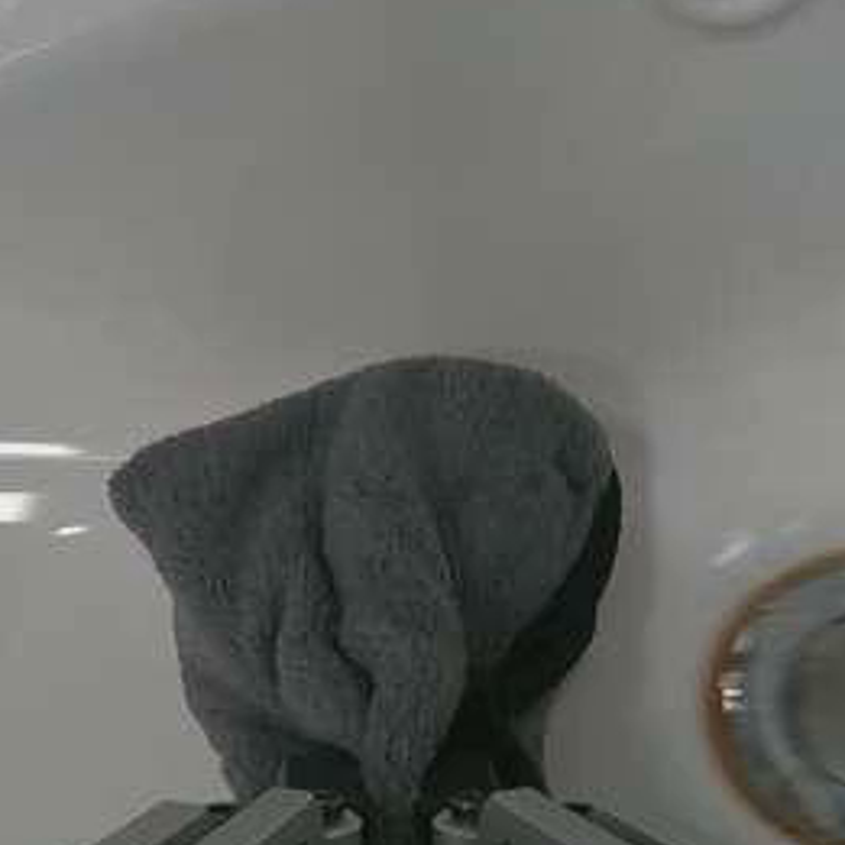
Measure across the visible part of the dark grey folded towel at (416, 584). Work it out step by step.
Actual size ≈ 8.3 cm
Edges: (182, 674), (621, 507)
Size in the image = sqrt((621 - 182)^2 + (674 - 507)^2) = 470 px
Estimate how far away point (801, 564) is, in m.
0.24
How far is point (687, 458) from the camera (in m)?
0.25
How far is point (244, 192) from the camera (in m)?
0.25
